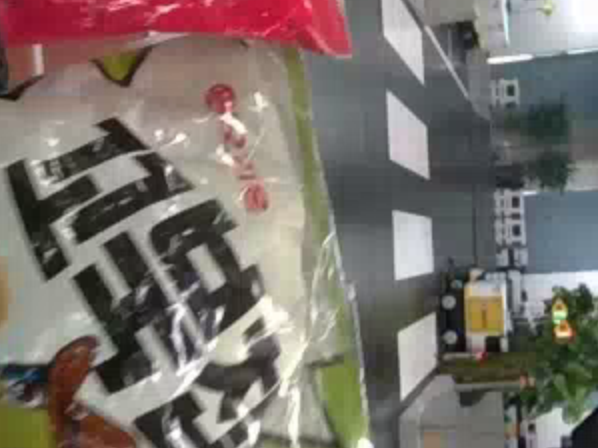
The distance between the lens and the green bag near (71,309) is 223 millimetres.
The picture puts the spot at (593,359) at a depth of 7120 millimetres.
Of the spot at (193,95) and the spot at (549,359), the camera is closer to the spot at (193,95).
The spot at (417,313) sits 6423 millimetres from the camera.
